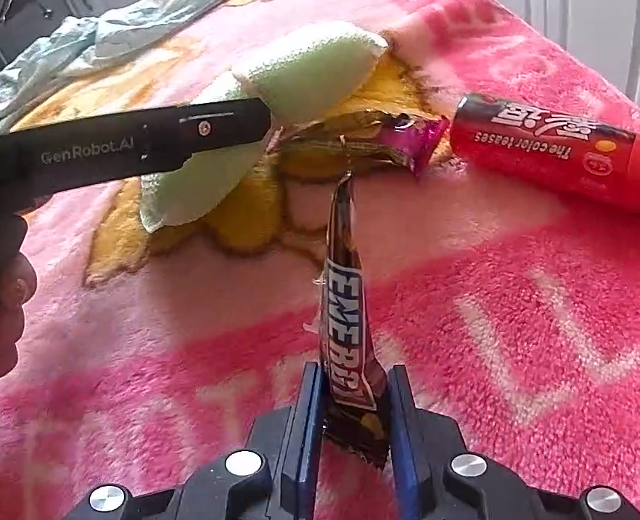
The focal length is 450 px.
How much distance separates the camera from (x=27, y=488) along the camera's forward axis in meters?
0.138

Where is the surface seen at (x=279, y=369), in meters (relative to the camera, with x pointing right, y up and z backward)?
(-0.014, -0.037, -0.146)

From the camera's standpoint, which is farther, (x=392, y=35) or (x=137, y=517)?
(x=392, y=35)

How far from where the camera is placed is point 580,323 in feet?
0.407

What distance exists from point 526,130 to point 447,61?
0.117 metres

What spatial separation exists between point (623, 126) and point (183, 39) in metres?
0.413

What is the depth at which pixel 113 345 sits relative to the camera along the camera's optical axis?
17.3cm

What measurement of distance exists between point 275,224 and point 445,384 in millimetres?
100

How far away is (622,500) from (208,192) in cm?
16.9

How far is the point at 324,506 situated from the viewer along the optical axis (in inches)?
4.45

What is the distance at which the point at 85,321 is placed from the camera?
0.613 feet

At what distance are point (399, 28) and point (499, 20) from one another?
0.260 feet

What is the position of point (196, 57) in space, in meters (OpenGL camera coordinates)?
(-0.113, 0.180, -0.357)

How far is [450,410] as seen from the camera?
12.1cm

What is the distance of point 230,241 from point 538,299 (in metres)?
0.127

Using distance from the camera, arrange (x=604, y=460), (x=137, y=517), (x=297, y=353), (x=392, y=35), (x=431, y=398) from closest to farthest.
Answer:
(x=137, y=517)
(x=604, y=460)
(x=431, y=398)
(x=297, y=353)
(x=392, y=35)

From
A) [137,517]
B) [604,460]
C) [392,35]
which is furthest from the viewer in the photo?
[392,35]

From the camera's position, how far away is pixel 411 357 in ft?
0.445

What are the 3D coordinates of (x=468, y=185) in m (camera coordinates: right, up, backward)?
(0.061, 0.031, -0.175)

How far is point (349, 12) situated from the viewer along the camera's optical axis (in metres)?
0.331

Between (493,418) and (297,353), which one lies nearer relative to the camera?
(493,418)

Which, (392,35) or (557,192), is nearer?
(557,192)

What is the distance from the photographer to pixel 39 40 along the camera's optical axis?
563 millimetres
